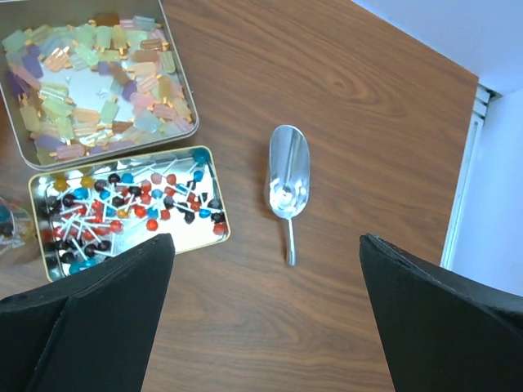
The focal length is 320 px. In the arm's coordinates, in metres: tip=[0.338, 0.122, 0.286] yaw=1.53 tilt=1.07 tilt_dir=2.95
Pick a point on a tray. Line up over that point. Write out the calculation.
Tray: pixel (207, 230)
Going straight down, the gripper lands at: (209, 251)
Gap right in the picture ≈ -0.003 m
Gap up in the picture ≈ 0.026 m
Picture right, in the arm's axes = (cos(yaw), sin(yaw)) = (cos(1.53), sin(1.53)) = (0.041, 0.999)
Picture up, in the arm's axes = (-sin(yaw), cos(yaw)) = (-0.999, 0.041)
Move = gap right × picture right + gap up × picture up = -0.003 × (0.041, 0.999) + 0.026 × (-0.999, 0.041) = (-0.026, -0.002) m
Goal = tip + move = (0.338, 0.122) + (-0.026, -0.002) = (0.312, 0.120) m
Length of the move = √((-0.026)² + (-0.002)²) = 0.026 m
Lined up already (within 0.02 m)? 0.026 ≥ 0.02, so no
